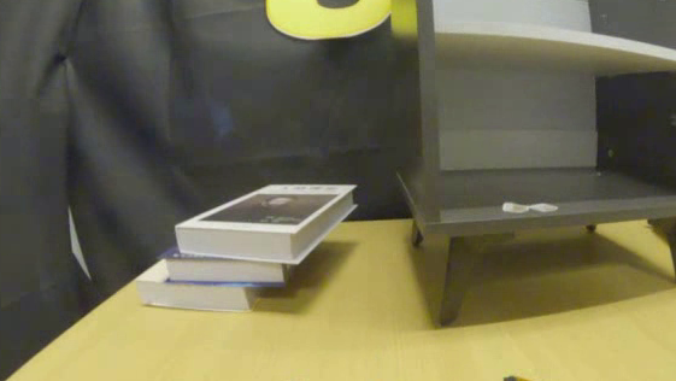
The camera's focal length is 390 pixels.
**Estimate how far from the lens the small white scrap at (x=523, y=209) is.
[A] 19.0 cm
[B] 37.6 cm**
B

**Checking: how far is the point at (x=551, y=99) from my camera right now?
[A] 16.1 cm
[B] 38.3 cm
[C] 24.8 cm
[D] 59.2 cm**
D

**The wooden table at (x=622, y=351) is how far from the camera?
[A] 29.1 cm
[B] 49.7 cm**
A

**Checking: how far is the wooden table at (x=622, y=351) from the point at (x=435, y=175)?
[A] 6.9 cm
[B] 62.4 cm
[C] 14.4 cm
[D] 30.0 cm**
D

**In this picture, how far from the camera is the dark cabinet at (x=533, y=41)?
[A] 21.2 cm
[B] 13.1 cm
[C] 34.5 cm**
C

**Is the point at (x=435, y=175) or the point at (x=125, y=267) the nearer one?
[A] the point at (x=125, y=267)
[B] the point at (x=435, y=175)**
B

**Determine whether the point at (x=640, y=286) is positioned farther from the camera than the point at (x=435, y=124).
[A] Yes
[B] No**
A

